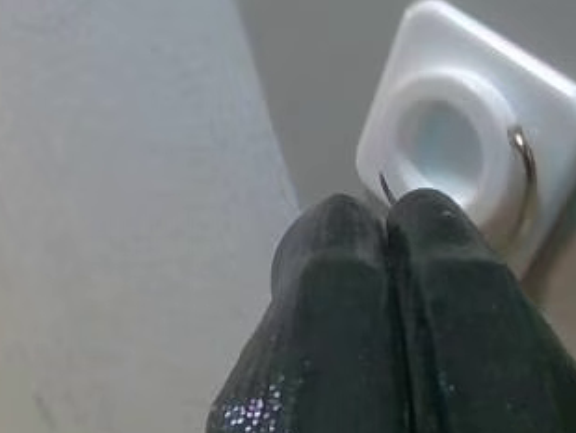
Tell me: the point at (316, 132) or the point at (147, 318), which is nearer the camera?
=> point at (316, 132)
Can you tell how far the point at (160, 184) is from the camera? Answer in millimetres.
=> 220
For this image, determine the depth of the point at (275, 350). Answer in millimetres.
=> 66
